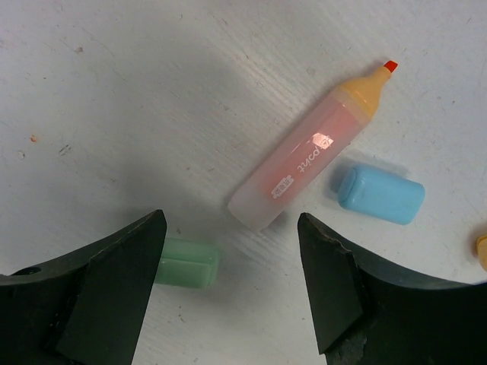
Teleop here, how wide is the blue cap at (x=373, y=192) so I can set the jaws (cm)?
2 cm.
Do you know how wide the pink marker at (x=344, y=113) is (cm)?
2 cm.
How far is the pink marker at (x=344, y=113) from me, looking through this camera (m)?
0.14 m.
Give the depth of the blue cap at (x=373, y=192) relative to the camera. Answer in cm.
14 cm.
